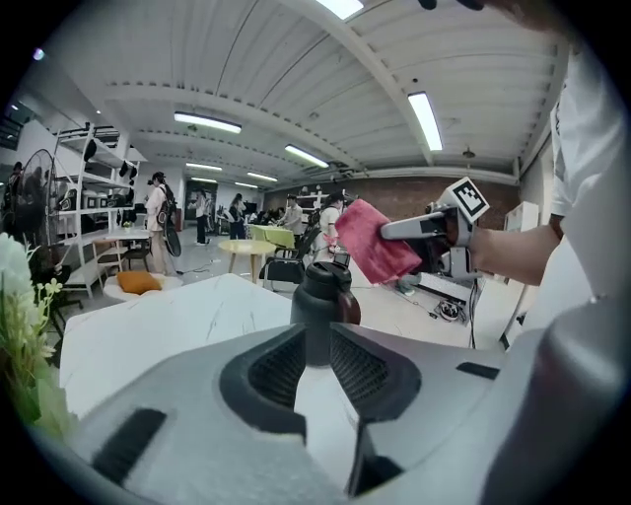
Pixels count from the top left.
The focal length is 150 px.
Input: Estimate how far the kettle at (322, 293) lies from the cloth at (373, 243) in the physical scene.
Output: About 0.12 m.
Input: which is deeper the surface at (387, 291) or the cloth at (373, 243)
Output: The surface at (387, 291).
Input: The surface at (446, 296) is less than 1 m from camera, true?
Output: No.
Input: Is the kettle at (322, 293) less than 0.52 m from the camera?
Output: Yes.
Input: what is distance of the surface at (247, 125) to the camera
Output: About 2.41 m.
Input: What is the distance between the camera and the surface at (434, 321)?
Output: About 1.73 m.
